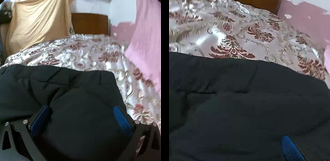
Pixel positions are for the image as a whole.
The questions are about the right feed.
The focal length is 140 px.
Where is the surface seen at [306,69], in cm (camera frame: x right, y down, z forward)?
(25.4, -5.3, 59.0)

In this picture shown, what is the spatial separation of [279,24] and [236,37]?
24.89 inches

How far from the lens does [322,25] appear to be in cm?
106.2

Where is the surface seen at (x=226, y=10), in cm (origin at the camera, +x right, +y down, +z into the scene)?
(-14.7, -53.2, 95.8)

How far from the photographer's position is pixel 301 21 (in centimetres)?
127.6

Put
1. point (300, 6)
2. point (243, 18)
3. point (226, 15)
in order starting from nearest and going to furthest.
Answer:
point (226, 15) → point (243, 18) → point (300, 6)

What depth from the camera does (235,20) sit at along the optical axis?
0.750 m

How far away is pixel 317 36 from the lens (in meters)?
1.109

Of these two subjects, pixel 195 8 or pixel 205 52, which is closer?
pixel 205 52

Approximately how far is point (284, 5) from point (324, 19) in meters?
0.627

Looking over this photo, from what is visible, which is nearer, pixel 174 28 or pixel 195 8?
pixel 174 28

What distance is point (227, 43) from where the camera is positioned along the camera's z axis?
1.468 ft

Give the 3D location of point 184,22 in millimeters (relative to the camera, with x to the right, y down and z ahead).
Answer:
(-214, -208, 421)

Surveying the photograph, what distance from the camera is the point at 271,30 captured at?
79.6 cm

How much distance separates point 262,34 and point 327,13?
0.817 meters

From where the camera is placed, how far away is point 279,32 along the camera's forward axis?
2.804ft

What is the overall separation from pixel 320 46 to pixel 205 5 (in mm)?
884

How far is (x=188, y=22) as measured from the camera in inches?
16.59

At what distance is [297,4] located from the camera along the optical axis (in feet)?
4.334

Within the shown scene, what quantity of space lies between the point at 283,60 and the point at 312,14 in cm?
95.5

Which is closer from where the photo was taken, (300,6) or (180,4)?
(180,4)

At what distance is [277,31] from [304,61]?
301 millimetres

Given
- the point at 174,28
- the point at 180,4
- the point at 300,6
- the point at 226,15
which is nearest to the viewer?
the point at 174,28
